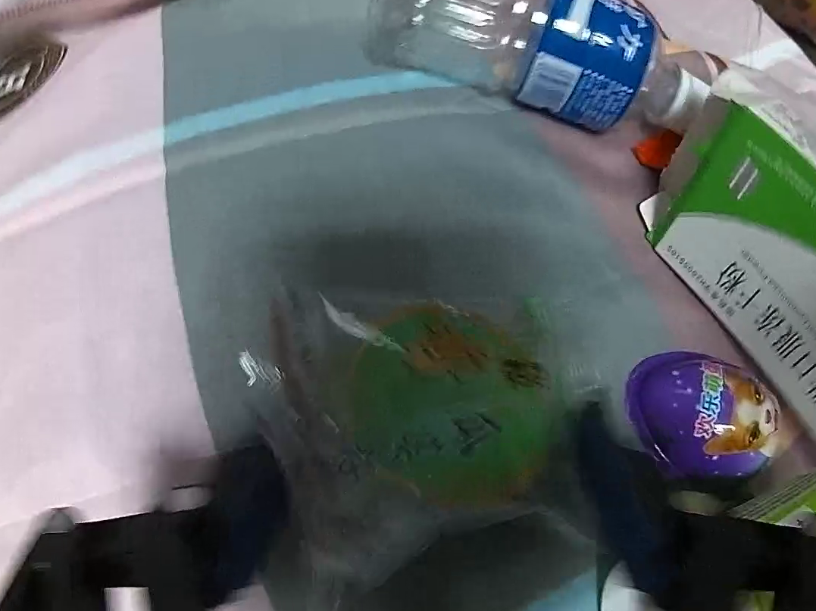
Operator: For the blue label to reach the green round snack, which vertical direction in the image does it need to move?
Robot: down
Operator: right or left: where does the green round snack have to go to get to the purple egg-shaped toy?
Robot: right
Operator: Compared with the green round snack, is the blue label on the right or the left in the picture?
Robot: right
